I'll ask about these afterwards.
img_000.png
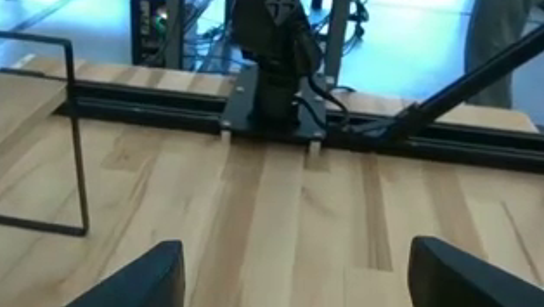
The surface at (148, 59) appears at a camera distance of 259.9 centimeters.
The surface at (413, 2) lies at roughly 448.3 centimeters from the camera.
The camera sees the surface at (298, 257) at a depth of 50.5 centimeters.
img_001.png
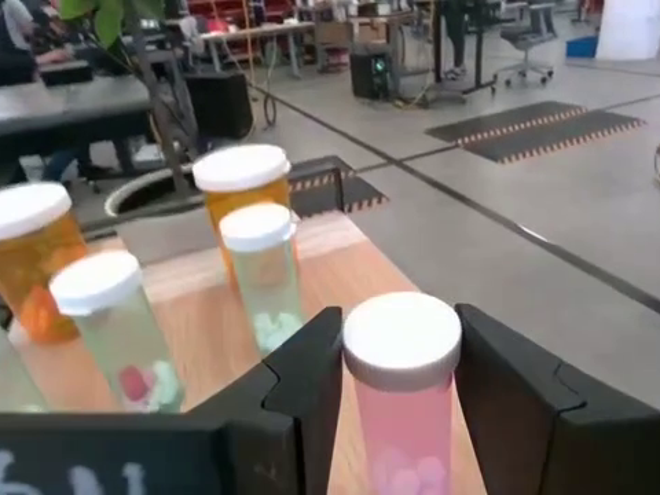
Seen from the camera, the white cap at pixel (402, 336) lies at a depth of 9.1 centimeters.
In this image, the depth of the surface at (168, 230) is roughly 29.4 centimeters.
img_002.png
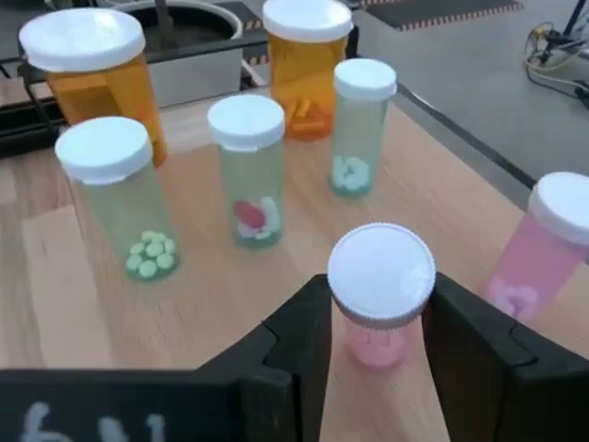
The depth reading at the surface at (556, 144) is 194.5 centimeters.
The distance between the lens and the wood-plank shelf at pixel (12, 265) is 35.6 centimeters.
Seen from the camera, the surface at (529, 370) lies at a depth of 5.5 centimeters.
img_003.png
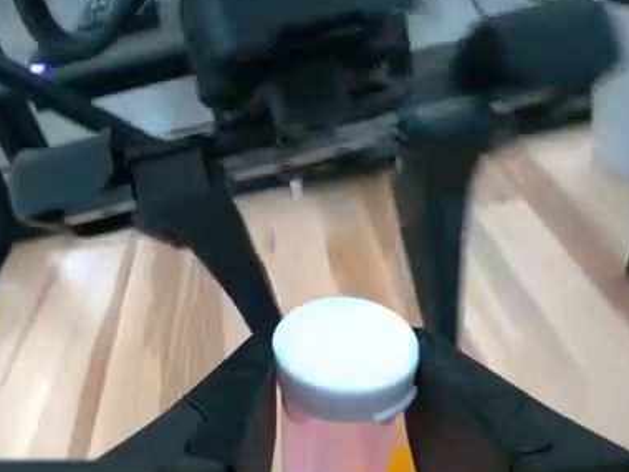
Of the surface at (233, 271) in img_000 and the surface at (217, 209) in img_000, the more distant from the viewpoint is the surface at (217, 209) in img_000.
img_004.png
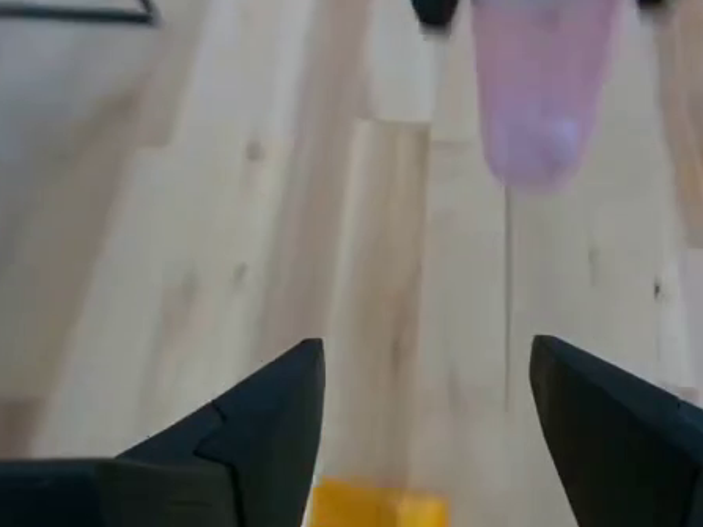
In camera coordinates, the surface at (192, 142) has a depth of 30.9 centimeters.
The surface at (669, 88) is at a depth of 30.0 centimeters.
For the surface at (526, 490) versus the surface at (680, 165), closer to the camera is the surface at (526, 490).
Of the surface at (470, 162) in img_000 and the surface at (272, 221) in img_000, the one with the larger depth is the surface at (470, 162) in img_000.
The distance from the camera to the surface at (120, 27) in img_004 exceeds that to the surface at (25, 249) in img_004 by 6.4 centimeters.
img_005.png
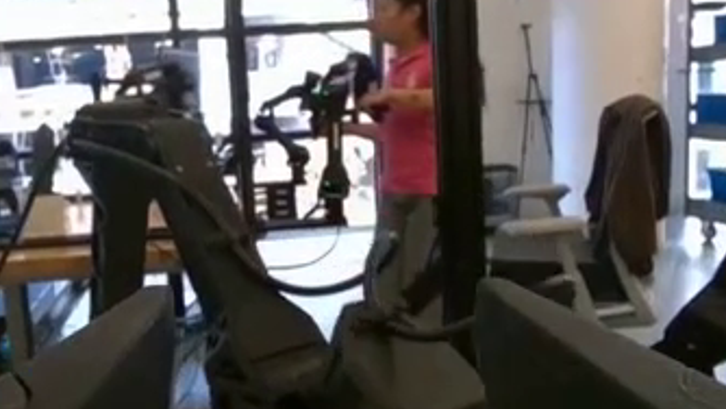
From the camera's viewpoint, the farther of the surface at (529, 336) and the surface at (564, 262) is the surface at (564, 262).
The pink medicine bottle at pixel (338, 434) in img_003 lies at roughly 9.3 centimeters from the camera.
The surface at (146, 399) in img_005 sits 8.6 centimeters from the camera.
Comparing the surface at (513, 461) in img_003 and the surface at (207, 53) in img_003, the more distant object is the surface at (207, 53) in img_003.
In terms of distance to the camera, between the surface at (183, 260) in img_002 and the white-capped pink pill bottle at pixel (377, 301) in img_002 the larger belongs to the surface at (183, 260) in img_002.
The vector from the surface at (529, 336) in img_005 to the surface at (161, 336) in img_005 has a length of 4.7 centimeters.
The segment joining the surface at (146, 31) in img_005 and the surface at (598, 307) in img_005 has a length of 317.8 centimeters.
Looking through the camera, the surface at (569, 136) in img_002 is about 198.9 centimeters away.
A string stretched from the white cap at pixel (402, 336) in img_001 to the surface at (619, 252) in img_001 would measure 226.3 centimeters.
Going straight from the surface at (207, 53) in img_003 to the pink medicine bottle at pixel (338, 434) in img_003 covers 8.3 centimeters.
